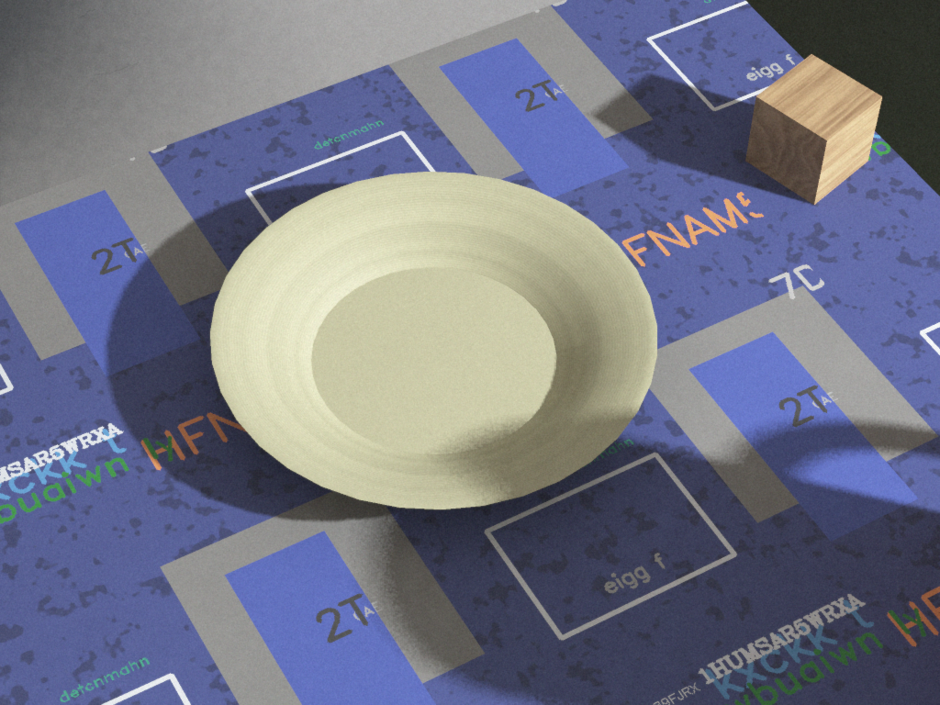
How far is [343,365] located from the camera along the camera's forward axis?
68.1 cm

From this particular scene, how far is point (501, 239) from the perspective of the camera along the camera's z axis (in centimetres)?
71.0

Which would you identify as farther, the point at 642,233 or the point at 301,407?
the point at 642,233

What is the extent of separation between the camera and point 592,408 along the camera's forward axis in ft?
2.166

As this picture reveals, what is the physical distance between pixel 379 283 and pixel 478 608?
0.130 m

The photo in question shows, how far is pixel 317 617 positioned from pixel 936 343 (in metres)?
0.226

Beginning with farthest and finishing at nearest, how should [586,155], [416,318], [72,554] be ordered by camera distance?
[586,155], [416,318], [72,554]

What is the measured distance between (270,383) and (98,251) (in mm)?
92

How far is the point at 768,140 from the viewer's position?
73.6 cm

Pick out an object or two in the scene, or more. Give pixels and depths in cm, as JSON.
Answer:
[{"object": "cube", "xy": [812, 128], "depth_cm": 71.8}]

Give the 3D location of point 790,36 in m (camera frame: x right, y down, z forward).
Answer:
(0.197, -0.194, 1.307)

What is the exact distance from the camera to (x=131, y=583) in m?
0.630

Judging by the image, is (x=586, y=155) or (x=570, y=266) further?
(x=586, y=155)

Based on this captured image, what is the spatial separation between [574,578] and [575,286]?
10.8 centimetres

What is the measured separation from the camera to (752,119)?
28.99 inches

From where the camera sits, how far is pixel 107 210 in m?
0.730

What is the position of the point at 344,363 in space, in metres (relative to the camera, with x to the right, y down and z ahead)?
(-0.040, 0.003, 0.682)

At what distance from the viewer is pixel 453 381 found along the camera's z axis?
2.224 ft
